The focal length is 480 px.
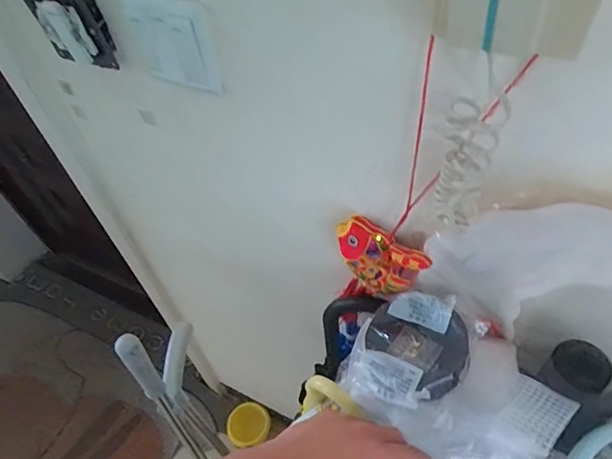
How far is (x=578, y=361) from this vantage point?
0.414 m

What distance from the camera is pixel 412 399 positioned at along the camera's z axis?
0.425m

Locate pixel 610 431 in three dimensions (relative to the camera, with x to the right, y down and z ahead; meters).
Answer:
(0.271, 0.180, 0.424)

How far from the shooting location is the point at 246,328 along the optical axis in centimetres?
120.5

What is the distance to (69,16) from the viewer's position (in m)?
0.418

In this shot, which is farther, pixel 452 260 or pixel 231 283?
pixel 231 283

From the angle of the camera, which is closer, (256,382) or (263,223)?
(263,223)

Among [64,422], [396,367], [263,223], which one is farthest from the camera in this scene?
[64,422]

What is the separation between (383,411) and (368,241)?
0.545 feet

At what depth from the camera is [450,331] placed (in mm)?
453

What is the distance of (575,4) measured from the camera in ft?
0.781

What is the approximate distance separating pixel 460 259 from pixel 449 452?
16.9cm

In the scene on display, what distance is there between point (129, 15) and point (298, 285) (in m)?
0.866

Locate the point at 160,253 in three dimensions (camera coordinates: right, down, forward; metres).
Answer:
(-0.283, 0.047, 0.927)

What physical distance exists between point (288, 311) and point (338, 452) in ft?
2.824

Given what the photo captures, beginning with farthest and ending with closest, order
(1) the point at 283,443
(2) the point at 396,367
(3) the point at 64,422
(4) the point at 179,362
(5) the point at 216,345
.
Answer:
(3) the point at 64,422 > (5) the point at 216,345 > (4) the point at 179,362 > (2) the point at 396,367 > (1) the point at 283,443

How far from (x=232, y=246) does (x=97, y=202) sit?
0.332 m

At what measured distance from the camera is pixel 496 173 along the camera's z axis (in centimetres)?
33.9

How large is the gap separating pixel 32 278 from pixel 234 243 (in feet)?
3.427

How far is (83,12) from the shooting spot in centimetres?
43.0

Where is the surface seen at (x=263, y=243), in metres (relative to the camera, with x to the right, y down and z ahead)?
(-0.096, 0.032, 1.084)

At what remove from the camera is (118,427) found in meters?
1.403

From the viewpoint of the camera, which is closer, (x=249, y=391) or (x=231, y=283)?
(x=231, y=283)
